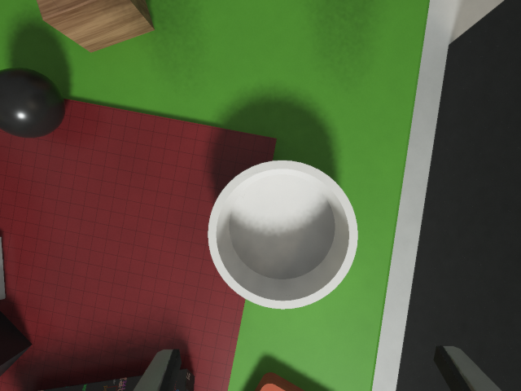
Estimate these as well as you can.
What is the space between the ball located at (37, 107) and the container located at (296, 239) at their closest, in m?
About 0.108 m.
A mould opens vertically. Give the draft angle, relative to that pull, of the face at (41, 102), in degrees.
About 28°.
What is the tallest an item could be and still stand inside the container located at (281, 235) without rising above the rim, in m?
About 0.031 m.
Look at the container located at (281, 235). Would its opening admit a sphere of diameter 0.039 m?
Yes.
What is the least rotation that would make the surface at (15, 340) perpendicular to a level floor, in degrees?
About 0°.
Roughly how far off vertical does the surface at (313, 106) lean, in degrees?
About 90°.
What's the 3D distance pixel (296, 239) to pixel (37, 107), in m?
About 0.165 m.
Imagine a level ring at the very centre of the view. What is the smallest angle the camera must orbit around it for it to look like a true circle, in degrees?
About 4°.
